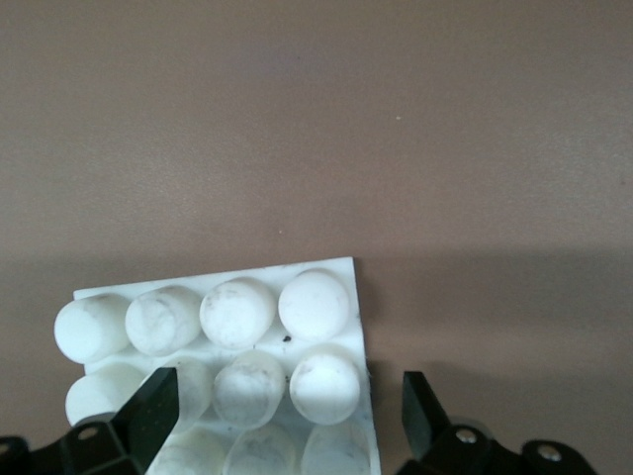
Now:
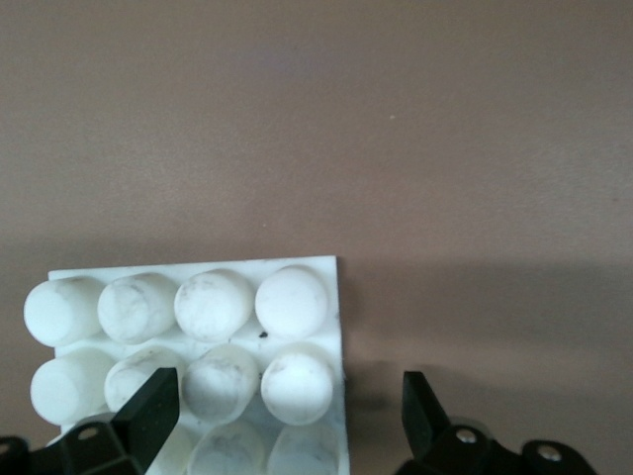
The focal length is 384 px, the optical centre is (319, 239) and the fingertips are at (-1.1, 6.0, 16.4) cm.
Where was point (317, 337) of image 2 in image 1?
[341, 338]
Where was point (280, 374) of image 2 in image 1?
[307, 375]
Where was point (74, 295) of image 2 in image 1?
[102, 312]
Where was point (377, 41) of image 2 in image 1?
[378, 44]
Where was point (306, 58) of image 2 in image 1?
[309, 67]
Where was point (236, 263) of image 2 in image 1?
[256, 271]
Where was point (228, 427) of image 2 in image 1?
[260, 431]
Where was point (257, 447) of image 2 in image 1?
[289, 449]
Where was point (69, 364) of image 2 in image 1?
[101, 380]
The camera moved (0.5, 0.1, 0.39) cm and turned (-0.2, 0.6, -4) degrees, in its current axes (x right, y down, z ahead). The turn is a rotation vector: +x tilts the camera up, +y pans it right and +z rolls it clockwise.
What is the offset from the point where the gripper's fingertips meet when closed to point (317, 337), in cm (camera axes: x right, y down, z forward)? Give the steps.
Match in image 1: (341, 338)
Lens distortion: small
Corrected for the turn = (341, 338) rotated by (0.2, -0.6, 4) degrees = (330, 338)
Disparity in x = 330 - 317 = 13 px
Pixels from centre = 330 - 319 = 11 px
Depth = (focal length * move right - pixels from centre * move ahead) / disparity = (384 * 0.5 - 11 * 0.39) / 13 = (192 - 4.29) / 13 = 187.71 / 13 = 14.4 cm
Right of the camera = (x - centre x) * depth / focal length = (317 - 319) * 14.4 / 384 = -0.1 cm
Down from the camera = (y - centre y) * depth / focal length = (337 - 239) * 14.4 / 384 = 3.7 cm
Offset = (right, down, depth) - fingertips = (-0.1, 3.7, 14.4) - (-1.1, 6.0, 16.4) = (1.0, -2.3, -2.0) cm
Between the fingers? no
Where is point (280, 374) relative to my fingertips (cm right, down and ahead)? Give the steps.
Match in image 1: (307, 375)
Lens distortion: small
Corrected for the turn = (307, 375) rotated by (0.2, -0.6, 4) degrees = (294, 372)
Disparity in x = 294 - 280 = 14 px
Pixels from centre = 294 - 319 = -25 px
Depth = (focal length * move right - pixels from centre * move ahead) / disparity = (384 * 0.5 - (-25) * 0.39) / 14 = (192 - (-9.75)) / 14 = 201.75 / 14 = 14.4 cm
Right of the camera = (x - centre x) * depth / focal length = (280 - 319) * 14.4 / 384 = -1.5 cm
Down from the camera = (y - centre y) * depth / focal length = (374 - 239) * 14.4 / 384 = 5.1 cm
Offset = (right, down, depth) - fingertips = (-1.5, 5.1, 14.4) - (-1.1, 6.0, 16.4) = (-0.4, -0.9, -2.0) cm
Between the fingers? maybe
